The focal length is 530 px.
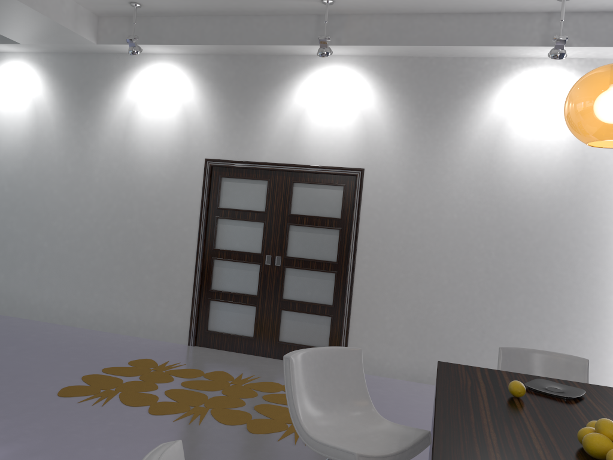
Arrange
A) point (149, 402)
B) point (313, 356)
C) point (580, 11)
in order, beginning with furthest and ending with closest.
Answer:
point (580, 11), point (149, 402), point (313, 356)

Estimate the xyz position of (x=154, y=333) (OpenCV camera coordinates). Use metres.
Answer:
(-1.70, 1.16, 5.94)

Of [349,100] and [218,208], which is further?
[218,208]

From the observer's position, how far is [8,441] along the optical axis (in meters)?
3.13

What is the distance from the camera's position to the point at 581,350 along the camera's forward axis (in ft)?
15.9

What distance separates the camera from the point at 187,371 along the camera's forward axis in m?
4.85

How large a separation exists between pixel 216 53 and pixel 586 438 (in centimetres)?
516

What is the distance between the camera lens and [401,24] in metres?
5.00

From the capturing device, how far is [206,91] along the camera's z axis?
5.83 meters

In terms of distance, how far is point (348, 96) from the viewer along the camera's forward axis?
5427 millimetres

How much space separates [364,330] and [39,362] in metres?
3.04

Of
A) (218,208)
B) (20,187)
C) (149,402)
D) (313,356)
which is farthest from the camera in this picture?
(20,187)

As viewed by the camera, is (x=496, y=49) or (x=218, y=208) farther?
(x=218, y=208)

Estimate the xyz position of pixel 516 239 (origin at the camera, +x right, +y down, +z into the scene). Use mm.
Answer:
(1982, 93, 5000)

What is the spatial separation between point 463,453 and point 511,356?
5.94ft

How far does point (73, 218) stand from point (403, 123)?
394 centimetres

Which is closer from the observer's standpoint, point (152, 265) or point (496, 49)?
point (496, 49)

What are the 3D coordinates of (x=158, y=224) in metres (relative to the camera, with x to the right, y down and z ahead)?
(-1.66, -0.06, 5.95)

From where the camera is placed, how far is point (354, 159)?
5.40 metres

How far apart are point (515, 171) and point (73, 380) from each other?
4.32 metres

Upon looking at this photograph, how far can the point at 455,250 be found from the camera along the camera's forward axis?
5.14 m

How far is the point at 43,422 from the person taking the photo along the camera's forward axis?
345 centimetres

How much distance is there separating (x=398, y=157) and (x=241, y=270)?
6.69 ft
